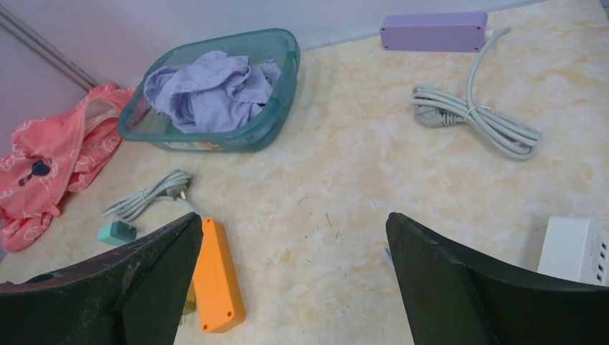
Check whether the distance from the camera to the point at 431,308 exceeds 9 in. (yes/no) no
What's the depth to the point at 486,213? ~14.3 in
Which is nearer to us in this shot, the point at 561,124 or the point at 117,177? the point at 561,124
